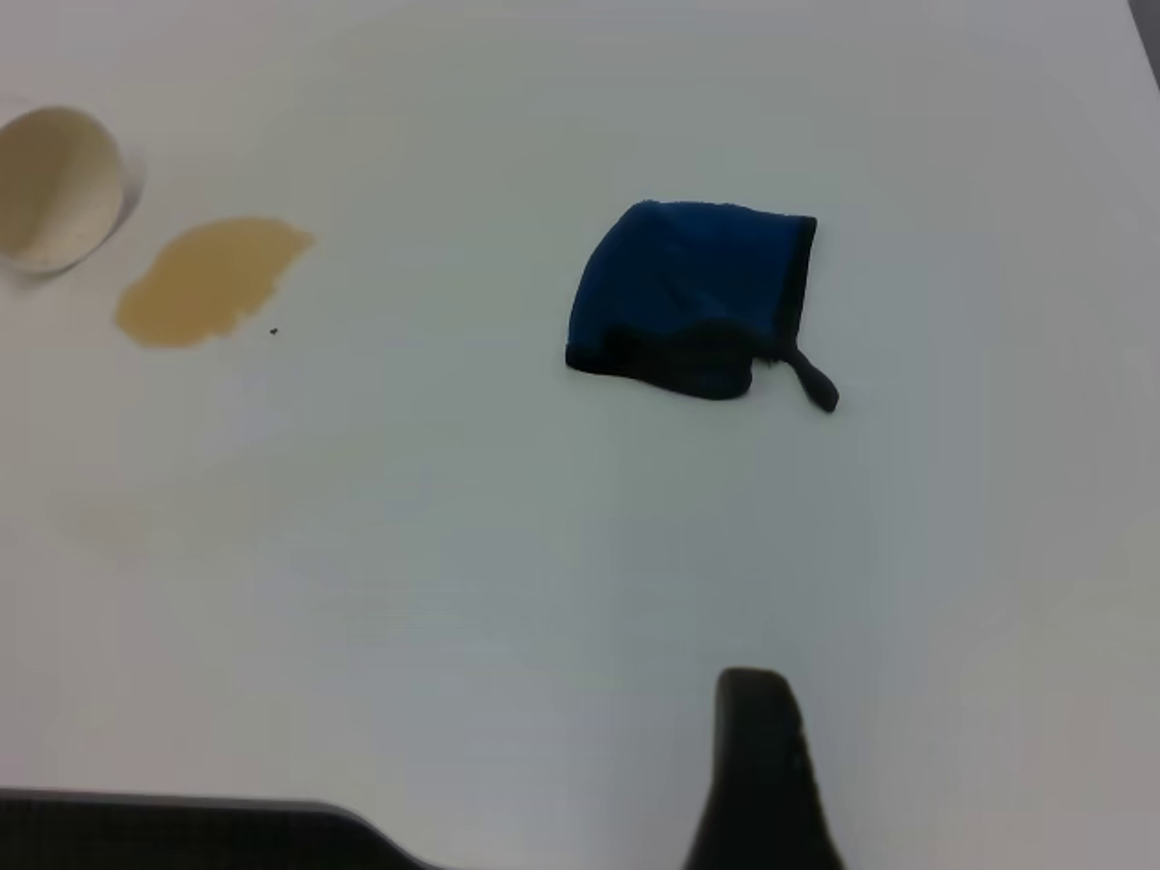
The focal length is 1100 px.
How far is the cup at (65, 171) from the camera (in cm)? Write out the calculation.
True size ≈ 8.9 cm
Edge pixels: (65, 107), (65, 269)
Size in the image = 269 - 107 = 162 px
Distance from the camera = focal length × true size / size in the image = 1100 × 8.9 / 162 = 60.4 cm
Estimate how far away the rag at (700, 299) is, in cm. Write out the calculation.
True size ≈ 12.1 cm
Edge pixels: (579, 286), (801, 310)
Size in the image = √((801 - 579)² + (310 - 286)²) = 223 px
Distance from the camera = focal length × true size / size in the image = 1100 × 12.1 / 223 = 59.7 cm
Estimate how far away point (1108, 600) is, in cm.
51.0
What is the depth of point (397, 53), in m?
0.719
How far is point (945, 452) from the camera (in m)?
0.554
